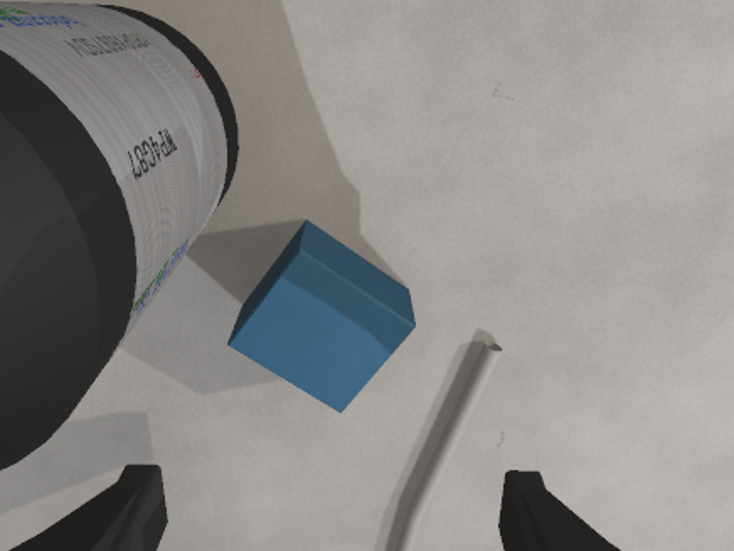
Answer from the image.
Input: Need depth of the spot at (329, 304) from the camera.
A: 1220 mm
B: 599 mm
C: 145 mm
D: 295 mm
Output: C: 145 mm
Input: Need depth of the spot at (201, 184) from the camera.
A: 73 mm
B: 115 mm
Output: B: 115 mm
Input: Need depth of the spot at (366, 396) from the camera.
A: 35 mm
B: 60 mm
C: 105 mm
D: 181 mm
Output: D: 181 mm
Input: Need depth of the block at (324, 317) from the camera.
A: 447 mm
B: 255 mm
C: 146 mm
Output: C: 146 mm
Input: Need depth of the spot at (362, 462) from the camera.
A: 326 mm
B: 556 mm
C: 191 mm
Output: C: 191 mm
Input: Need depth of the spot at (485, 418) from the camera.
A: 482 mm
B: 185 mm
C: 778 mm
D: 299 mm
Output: B: 185 mm
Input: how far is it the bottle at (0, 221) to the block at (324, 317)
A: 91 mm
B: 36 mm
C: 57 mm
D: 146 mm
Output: A: 91 mm
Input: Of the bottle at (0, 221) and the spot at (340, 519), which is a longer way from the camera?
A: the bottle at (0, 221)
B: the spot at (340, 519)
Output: B: the spot at (340, 519)
